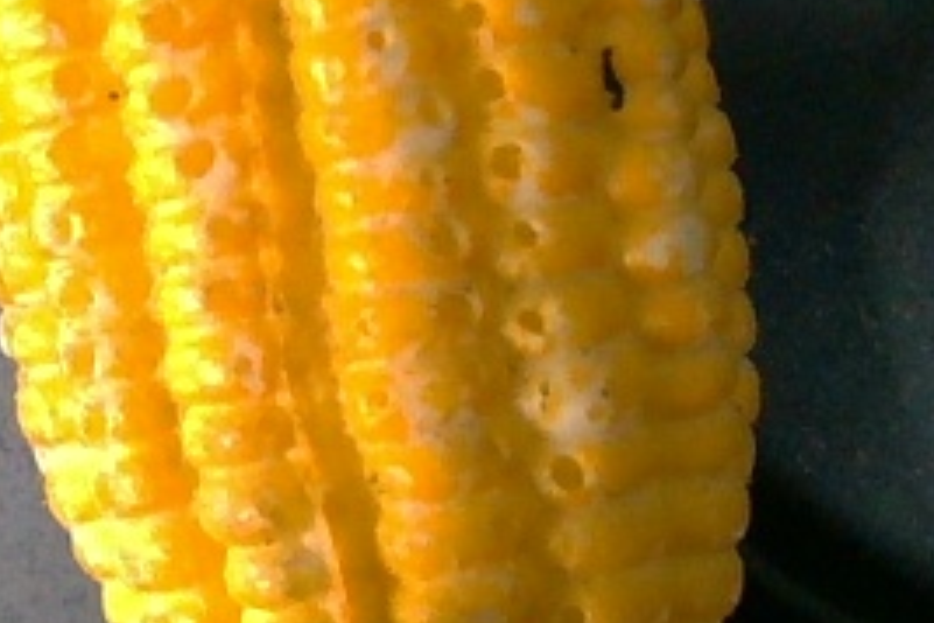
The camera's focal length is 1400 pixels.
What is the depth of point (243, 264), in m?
0.072
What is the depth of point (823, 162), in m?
0.252
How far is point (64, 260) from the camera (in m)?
0.076
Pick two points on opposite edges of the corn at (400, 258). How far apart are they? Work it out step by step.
Real size ≈ 4.1 cm
Edge pixels: (1, 312), (736, 213)
Size in the image = √((736 − 1)² + (312 − 213)²) = 742 px
